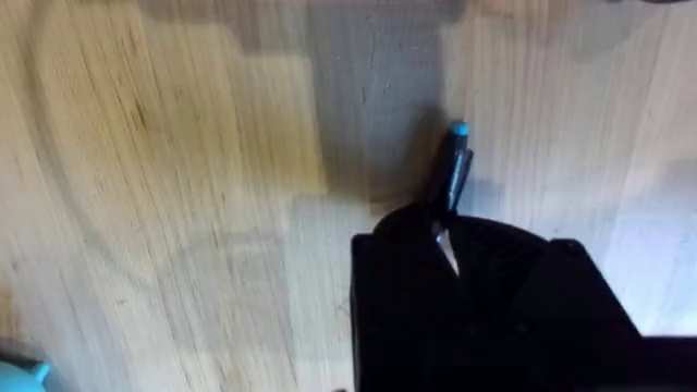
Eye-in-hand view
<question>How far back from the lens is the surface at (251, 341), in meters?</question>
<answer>0.230 m</answer>
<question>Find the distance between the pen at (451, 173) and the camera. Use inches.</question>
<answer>7.9 in</answer>
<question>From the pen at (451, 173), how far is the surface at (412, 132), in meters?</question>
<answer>0.030 m</answer>
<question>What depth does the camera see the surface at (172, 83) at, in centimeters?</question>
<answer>17.3 cm</answer>
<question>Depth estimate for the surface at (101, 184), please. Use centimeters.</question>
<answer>18.7 cm</answer>
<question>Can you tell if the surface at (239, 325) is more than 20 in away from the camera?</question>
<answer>No</answer>
